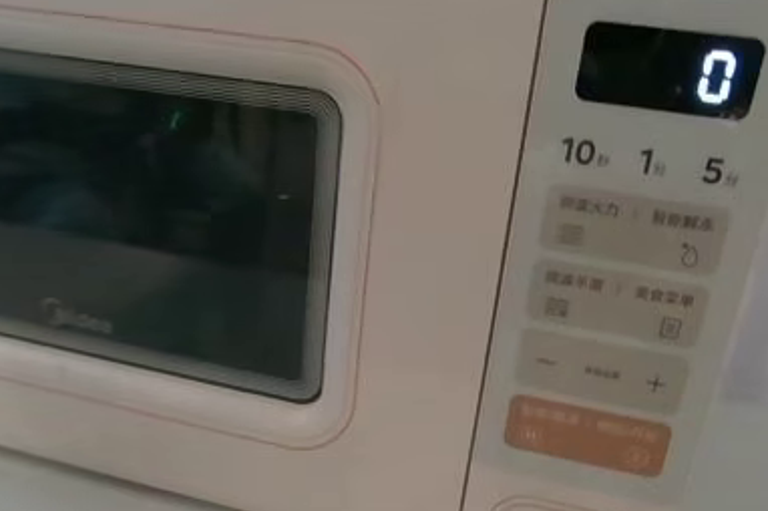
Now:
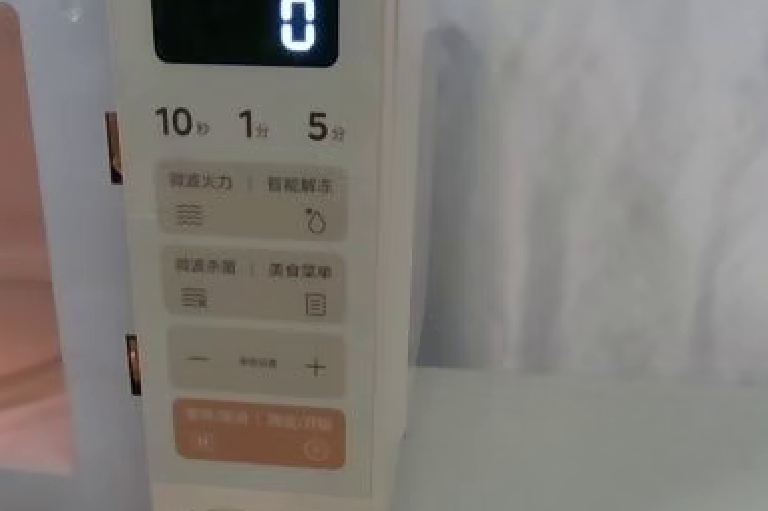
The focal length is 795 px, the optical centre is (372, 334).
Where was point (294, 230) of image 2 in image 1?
[667, 260]
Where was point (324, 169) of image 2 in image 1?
[709, 210]
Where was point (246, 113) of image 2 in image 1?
[647, 152]
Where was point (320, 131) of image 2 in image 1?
[714, 176]
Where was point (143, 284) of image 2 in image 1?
[511, 290]
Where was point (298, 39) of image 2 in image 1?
[713, 92]
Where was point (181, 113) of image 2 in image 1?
[586, 145]
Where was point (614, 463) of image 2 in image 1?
out of view
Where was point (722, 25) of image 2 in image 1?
out of view
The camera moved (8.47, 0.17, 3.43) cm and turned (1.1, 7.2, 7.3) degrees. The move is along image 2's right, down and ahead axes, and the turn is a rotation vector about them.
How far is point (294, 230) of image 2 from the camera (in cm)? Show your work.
Same point in image 1: (667, 260)
Lens distortion: small
With the camera's turn undone = (667, 260) rotated by (-1.1, -7.2, -7.3) degrees = (547, 249)
Parallax in x = 547 - 294 = 253 px
Pixels from centre = 547 - 372 = 175 px
Depth = (focal length · move right - pixels from centre · move ahead) / parallax = (795 · 8.47 - 175 · 3.43) / 253 = (6733.65 - 600.25) / 253 = 6133.4 / 253 = 24.2 cm
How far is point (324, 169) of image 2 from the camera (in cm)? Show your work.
Same point in image 1: (709, 210)
Lens distortion: small
With the camera's turn undone = (709, 210) rotated by (-1.1, -7.2, -7.3) degrees = (580, 197)
Parallax in x = 580 - 324 = 256 px
Pixels from centre = 580 - 372 = 208 px
Depth = (focal length · move right - pixels from centre · move ahead) / parallax = (795 · 8.47 - 208 · 3.43) / 256 = (6733.65 - 713.44) / 256 = 6020.21 / 256 = 23.5 cm
